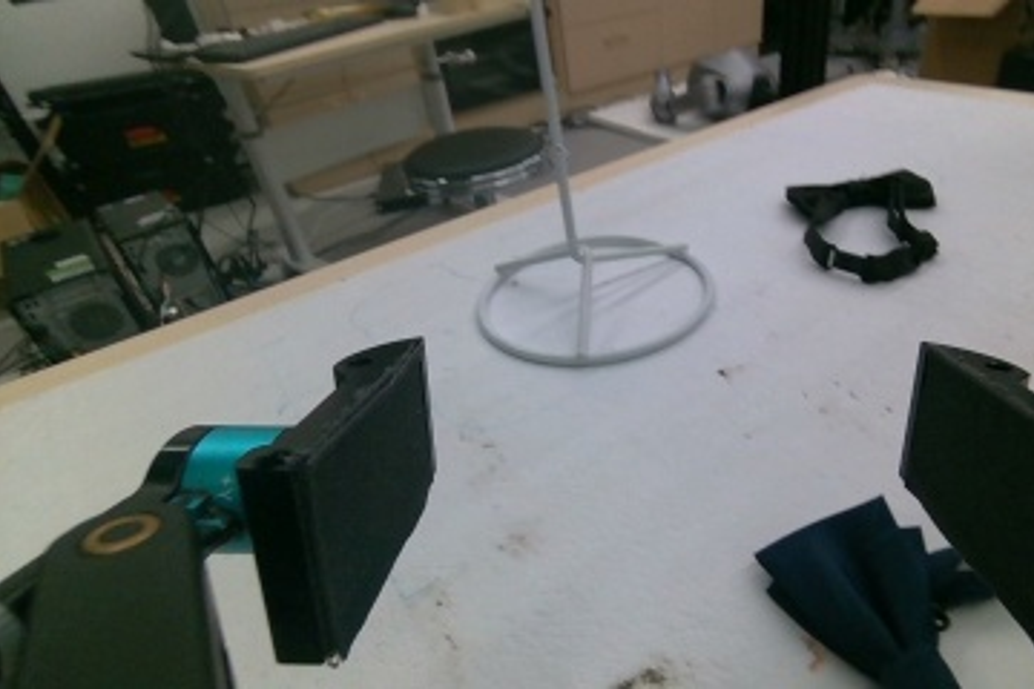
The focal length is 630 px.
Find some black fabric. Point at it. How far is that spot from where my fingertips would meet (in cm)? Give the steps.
Where the fingertips would meet: pixel (659, 385), depth ~ 11.4 cm
Black fabric: pixel (854, 569), depth ~ 19.7 cm
Forward = object depth - fingertip depth = 19.7 - 11.4 = 8.3 cm
Right of the fingertips ~ 6.9 cm
Down from the fingertips ~ 6.4 cm
Distance = sqrt(forward**2 + right**2 + down**2) = sqrt(8.3**2 + 6.9**2 + 6.4**2) = 12.5 cm
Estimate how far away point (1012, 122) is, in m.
0.541
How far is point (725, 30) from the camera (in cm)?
327.7
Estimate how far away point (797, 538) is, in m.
0.208
